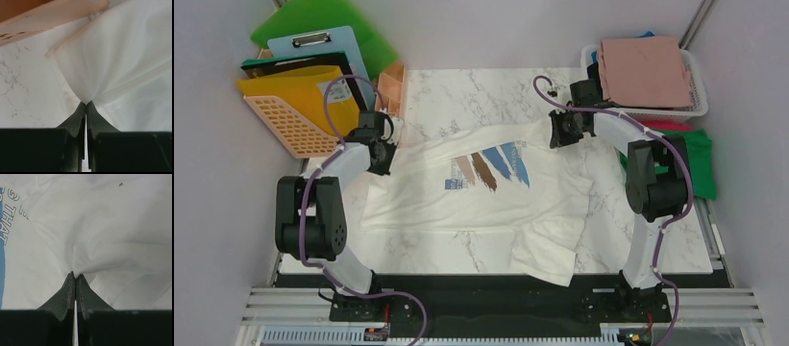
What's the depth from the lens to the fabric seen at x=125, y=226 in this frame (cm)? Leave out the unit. 15.4
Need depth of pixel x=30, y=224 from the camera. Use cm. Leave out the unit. 17.2
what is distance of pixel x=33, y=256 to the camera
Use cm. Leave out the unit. 18.3
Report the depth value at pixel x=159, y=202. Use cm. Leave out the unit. 14.4
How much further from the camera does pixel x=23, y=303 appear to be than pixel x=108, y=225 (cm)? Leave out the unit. 4.9
